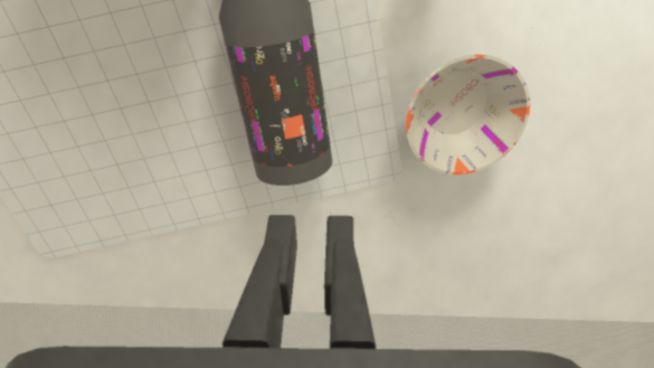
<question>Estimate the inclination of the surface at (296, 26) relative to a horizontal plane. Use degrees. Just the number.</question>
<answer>40</answer>
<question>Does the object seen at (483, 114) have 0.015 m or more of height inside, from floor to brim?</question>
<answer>yes</answer>
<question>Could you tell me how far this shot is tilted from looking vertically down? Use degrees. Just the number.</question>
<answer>30</answer>
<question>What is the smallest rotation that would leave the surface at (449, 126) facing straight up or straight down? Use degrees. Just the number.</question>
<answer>0</answer>
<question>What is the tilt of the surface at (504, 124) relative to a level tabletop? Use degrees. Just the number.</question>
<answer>58</answer>
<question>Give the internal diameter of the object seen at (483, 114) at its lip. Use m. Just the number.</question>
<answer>0.088</answer>
